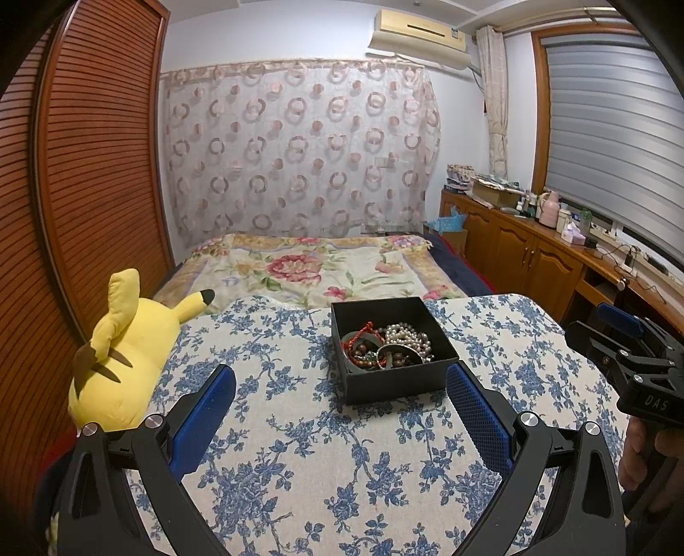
Q: Which is the far one, the black open box at <398, 385> or the wooden cabinet at <526, 252>?
A: wooden cabinet
Q: Estimate the depth separation of the point at <340, 95> relative to the point at <383, 445>. I need it in inches. Number only.
A: 56.0
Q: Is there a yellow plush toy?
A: Yes, on the left.
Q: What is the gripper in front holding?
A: The gripper is not holding anything.
Q: Could you estimate how far the yellow plush toy at <124, 355> is from the camera? I need it in inches. Number only.
A: 16.4
Q: The floral cover at <316, 270> is how far from the camera? I need it in inches. Number only.
A: 47.0
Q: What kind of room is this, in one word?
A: Bedroom
